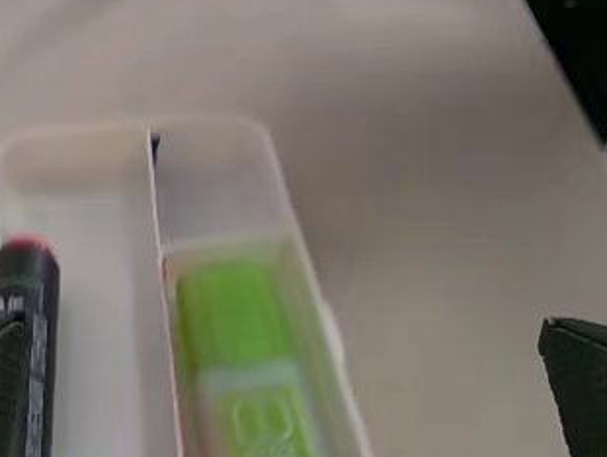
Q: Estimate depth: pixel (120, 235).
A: approx. 24.2 centimetres
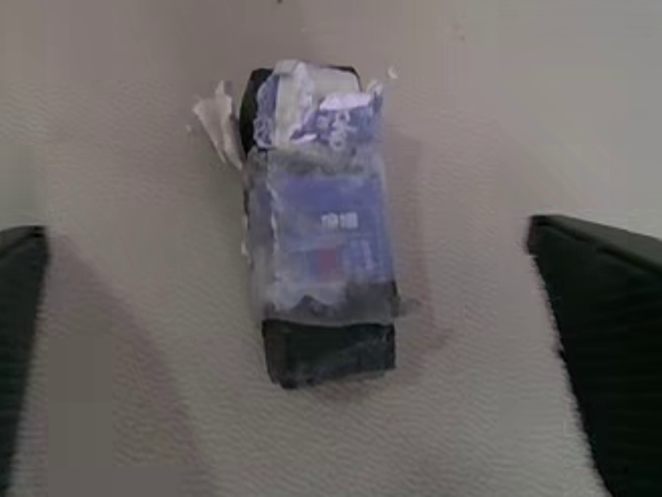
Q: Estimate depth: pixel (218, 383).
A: approx. 10.5 centimetres
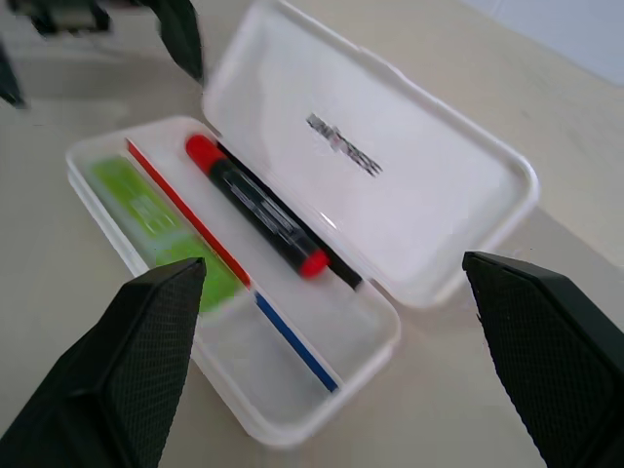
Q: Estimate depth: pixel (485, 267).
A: approx. 9.2 centimetres
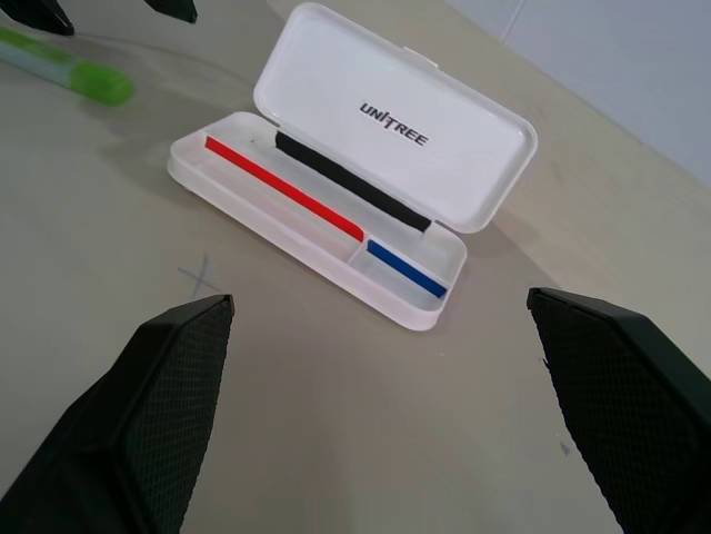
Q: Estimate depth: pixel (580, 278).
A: approx. 38.4 centimetres
